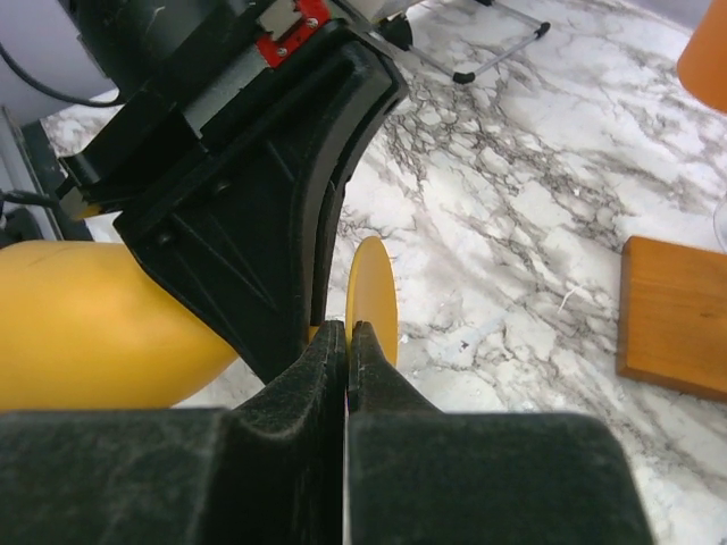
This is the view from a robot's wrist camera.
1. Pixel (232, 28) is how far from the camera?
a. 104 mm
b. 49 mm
a
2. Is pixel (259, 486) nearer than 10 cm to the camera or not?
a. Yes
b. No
a
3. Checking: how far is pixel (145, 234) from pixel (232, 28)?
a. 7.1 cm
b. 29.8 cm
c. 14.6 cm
a
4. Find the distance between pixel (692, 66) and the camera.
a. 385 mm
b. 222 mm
b
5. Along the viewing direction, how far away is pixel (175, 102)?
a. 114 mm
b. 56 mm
a
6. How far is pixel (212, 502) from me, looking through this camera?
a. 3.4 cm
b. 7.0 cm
a
